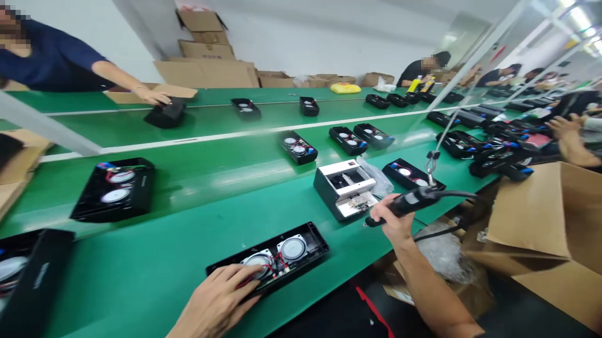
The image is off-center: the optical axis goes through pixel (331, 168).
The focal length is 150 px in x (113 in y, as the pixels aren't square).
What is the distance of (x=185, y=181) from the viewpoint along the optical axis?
1.720 feet

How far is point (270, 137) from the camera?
0.631m

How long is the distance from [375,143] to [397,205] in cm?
56.4

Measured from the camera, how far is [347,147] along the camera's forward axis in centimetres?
67.0

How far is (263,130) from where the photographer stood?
0.668 m

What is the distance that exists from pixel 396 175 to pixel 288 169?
439mm

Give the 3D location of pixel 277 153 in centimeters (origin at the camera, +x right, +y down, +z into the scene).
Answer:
(-22.4, -8.2, 61.8)

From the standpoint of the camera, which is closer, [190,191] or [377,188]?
[377,188]

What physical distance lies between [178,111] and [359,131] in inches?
35.73

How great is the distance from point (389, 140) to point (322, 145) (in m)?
1.351

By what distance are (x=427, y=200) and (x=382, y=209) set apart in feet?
0.285

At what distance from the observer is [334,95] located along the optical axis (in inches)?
52.83

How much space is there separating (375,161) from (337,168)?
0.380 metres

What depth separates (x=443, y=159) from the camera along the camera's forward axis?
2.521 ft

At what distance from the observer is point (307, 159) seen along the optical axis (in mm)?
604

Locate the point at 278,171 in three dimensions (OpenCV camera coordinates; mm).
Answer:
(-212, 15, 597)

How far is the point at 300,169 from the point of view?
619 millimetres

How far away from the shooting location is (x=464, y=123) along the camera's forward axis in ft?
3.860

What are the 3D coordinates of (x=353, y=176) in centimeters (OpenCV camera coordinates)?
(7.4, 3.4, 47.7)
